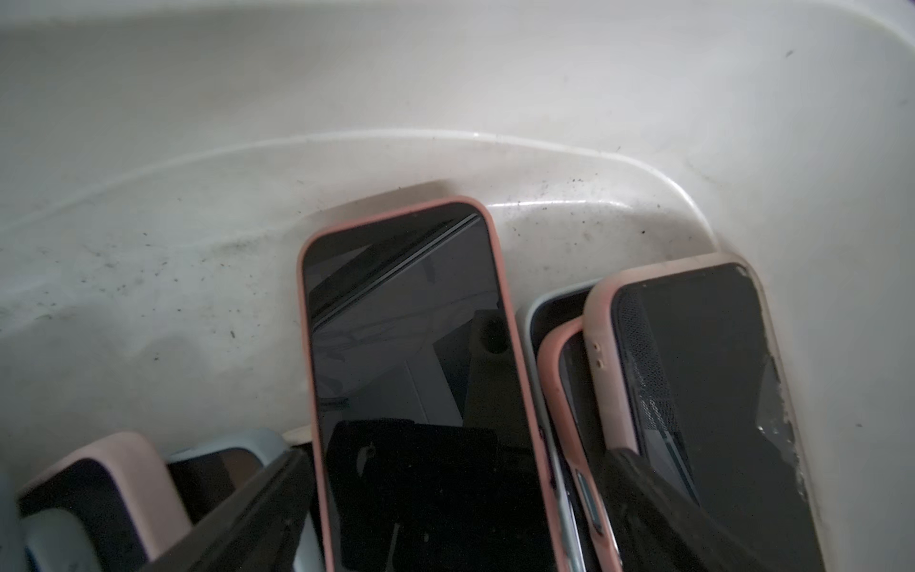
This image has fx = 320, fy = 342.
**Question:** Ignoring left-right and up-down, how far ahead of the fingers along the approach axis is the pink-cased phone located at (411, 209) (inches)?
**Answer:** 1.9 inches.

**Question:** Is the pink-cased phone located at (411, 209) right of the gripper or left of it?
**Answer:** Left.

